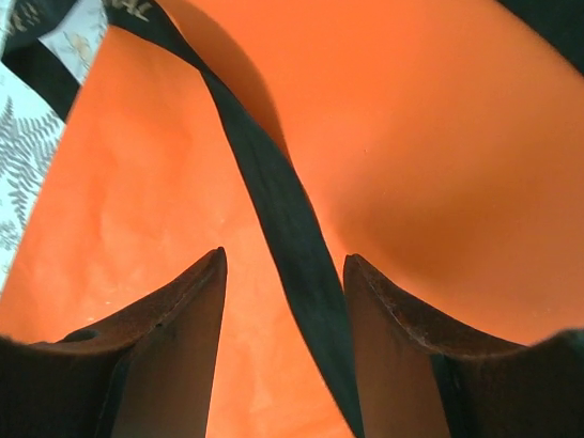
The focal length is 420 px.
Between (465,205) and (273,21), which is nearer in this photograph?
(465,205)

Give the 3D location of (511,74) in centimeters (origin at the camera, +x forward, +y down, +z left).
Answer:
(13.3, -4.6, -7.0)

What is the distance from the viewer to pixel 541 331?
153 mm

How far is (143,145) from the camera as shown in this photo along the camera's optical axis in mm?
198

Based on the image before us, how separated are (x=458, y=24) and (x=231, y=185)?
0.366ft

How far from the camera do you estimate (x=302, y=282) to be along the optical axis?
0.179 m

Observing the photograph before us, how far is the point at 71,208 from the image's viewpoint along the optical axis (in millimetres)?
213

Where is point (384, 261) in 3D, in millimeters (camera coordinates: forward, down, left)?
(167, 17, -37)

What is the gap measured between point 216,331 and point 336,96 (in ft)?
0.327

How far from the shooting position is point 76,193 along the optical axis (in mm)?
211

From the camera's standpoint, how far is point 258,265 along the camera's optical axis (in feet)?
0.629

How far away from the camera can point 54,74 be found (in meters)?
0.253

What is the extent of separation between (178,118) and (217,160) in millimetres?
27

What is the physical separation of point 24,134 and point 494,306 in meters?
0.293

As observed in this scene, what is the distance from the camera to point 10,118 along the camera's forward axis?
0.275m

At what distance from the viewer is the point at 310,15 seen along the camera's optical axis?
0.549 ft

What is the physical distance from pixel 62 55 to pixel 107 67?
0.267 ft

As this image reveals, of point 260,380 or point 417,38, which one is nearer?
point 417,38

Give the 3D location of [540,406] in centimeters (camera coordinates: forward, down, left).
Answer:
(4.0, 1.8, -2.3)

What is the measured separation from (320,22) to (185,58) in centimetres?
6.3

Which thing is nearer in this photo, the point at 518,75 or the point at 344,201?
the point at 518,75

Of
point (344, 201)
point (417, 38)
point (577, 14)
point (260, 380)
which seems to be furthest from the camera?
point (260, 380)

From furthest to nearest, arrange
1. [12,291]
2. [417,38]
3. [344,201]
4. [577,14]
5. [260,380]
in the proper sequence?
[12,291]
[260,380]
[344,201]
[417,38]
[577,14]
